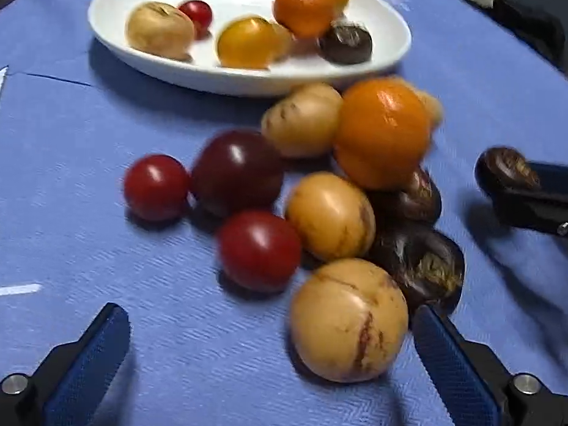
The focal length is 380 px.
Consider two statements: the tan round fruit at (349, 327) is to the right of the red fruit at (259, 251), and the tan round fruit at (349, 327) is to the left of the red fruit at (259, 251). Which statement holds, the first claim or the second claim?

the first claim

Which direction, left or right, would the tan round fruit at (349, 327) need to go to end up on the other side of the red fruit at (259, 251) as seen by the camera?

left

